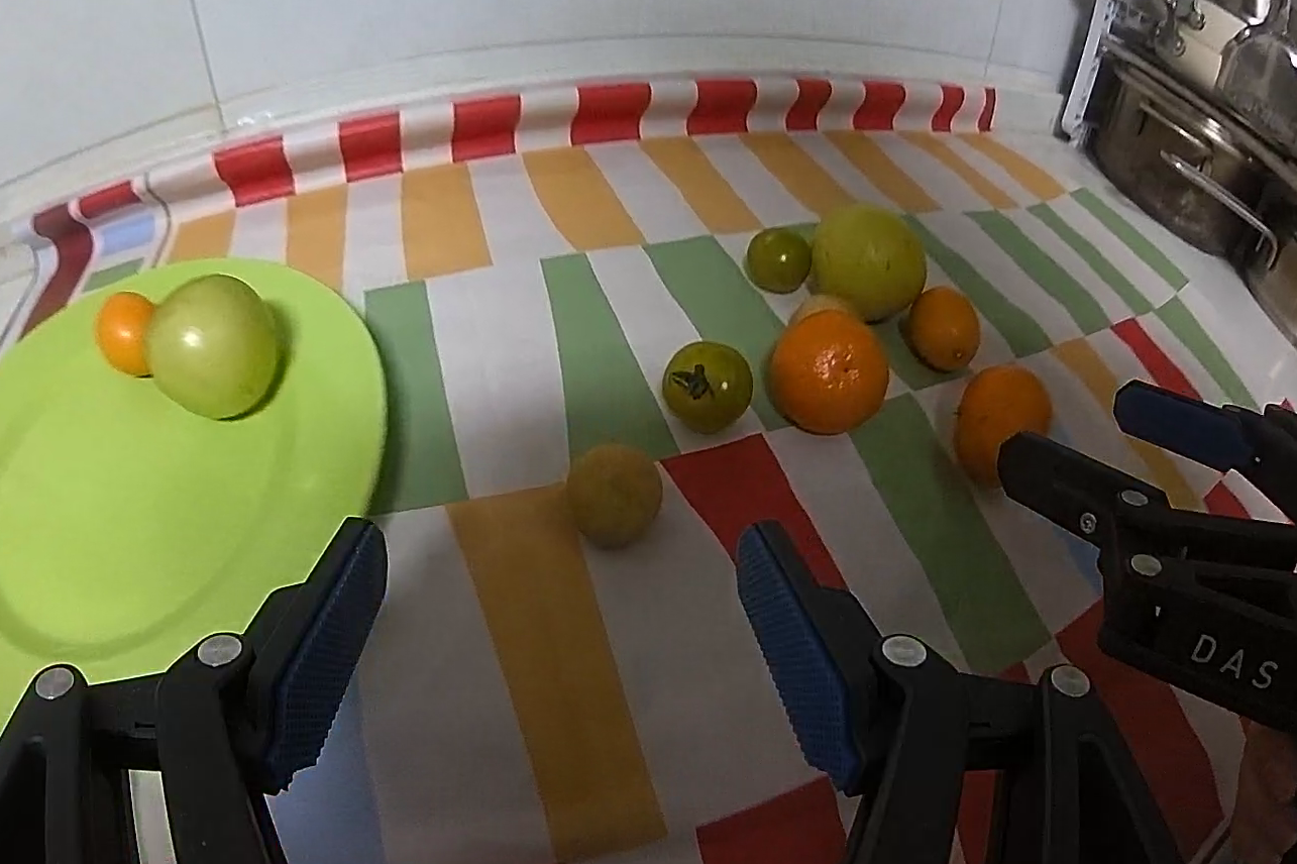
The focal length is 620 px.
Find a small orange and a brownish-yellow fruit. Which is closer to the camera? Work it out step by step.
Small orange: pixel (125, 331), depth ~ 20.3 cm
Brownish-yellow fruit: pixel (615, 495), depth ~ 16.6 cm
Compare the depths: 16.6 < 20.3
Closer: brownish-yellow fruit
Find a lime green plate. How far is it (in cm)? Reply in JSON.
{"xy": [95, 549], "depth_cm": 16.1}
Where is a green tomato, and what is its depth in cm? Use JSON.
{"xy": [213, 344], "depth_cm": 18.1}
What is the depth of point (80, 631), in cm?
13.9
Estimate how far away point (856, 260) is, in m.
0.219
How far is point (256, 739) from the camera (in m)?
0.060
